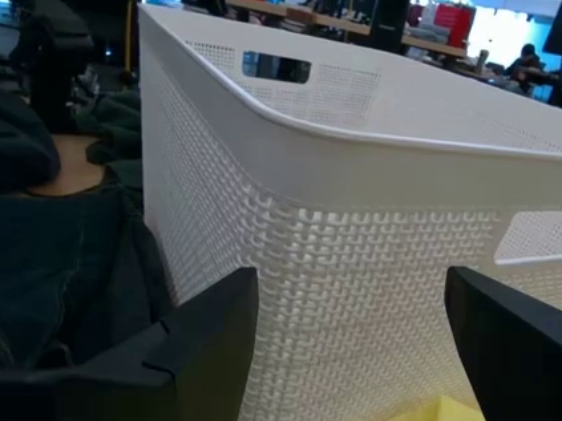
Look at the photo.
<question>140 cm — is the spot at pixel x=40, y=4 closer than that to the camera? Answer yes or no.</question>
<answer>Yes.</answer>
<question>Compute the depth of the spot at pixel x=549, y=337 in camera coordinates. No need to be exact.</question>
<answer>The spot at pixel x=549, y=337 sits about 7 cm away.</answer>
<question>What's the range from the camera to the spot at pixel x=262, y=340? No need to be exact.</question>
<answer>The camera is 16 cm from the spot at pixel x=262, y=340.</answer>
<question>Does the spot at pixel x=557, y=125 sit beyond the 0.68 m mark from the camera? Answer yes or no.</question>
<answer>No.</answer>
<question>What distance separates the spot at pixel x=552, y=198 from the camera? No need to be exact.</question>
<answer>That's 17 cm.</answer>
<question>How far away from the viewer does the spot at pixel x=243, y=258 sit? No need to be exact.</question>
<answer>Roughly 16 cm from the viewpoint.</answer>
